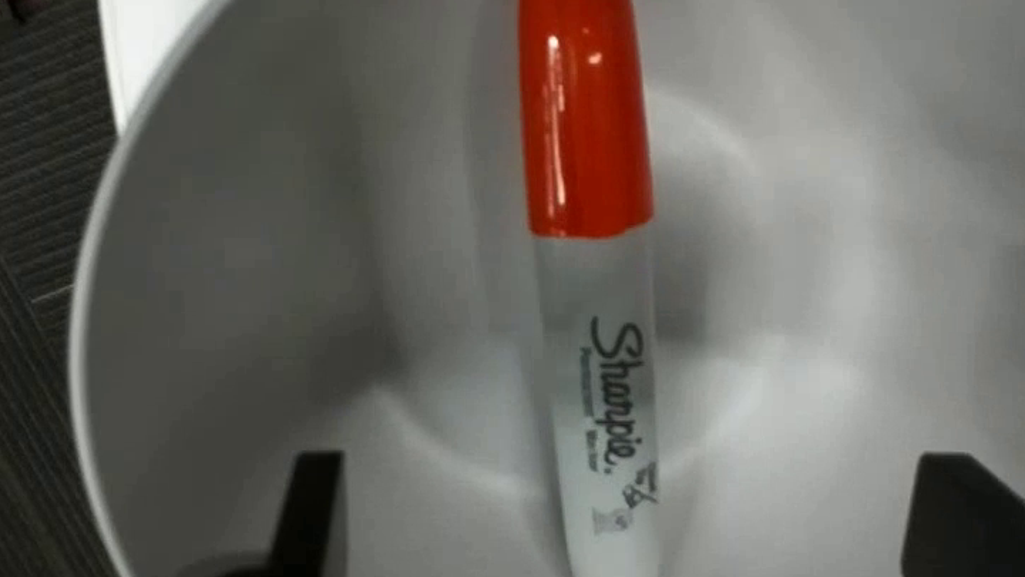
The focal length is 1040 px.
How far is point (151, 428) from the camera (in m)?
0.169
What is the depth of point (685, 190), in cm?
20.9
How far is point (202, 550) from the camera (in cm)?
17.7
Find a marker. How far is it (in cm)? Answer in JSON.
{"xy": [581, 59], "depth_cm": 17.2}
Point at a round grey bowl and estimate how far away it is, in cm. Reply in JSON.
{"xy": [928, 230], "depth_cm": 19.5}
